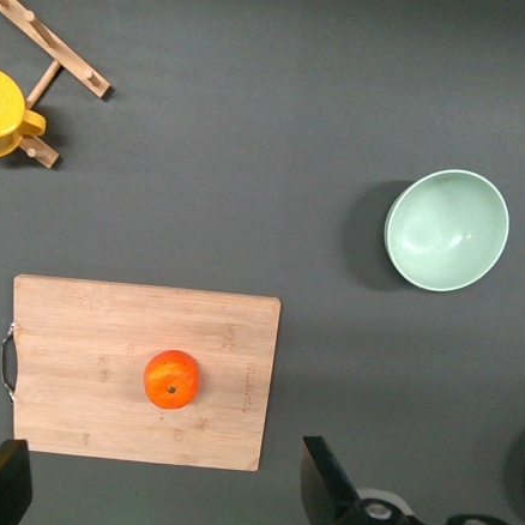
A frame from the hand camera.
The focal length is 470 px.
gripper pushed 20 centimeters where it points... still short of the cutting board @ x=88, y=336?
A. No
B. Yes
B
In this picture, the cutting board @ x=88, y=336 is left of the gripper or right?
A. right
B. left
B
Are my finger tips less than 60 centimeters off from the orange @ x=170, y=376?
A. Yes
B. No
A
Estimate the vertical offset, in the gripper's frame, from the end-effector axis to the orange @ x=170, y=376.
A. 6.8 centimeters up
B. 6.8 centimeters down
B
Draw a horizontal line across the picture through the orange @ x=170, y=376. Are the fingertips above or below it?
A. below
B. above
A
